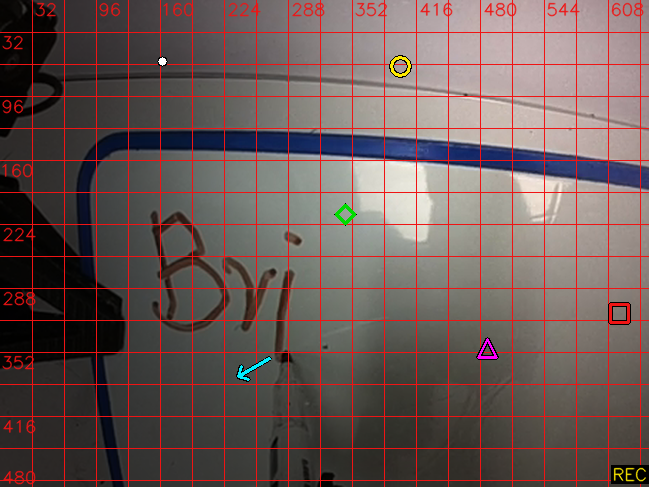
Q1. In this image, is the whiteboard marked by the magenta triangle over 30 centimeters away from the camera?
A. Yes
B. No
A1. B.

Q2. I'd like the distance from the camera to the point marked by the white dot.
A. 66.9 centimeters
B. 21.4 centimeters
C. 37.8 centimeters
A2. A.

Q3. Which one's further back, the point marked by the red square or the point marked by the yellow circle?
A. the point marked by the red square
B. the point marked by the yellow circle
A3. B.

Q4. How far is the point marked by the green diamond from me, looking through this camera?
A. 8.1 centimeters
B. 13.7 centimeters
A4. B.

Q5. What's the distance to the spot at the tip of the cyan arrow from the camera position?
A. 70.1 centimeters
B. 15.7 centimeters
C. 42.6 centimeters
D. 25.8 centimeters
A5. B.

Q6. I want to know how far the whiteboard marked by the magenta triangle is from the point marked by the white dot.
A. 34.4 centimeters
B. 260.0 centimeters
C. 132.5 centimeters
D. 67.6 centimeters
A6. D.

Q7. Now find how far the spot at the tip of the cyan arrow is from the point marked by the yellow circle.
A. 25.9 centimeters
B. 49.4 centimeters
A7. B.

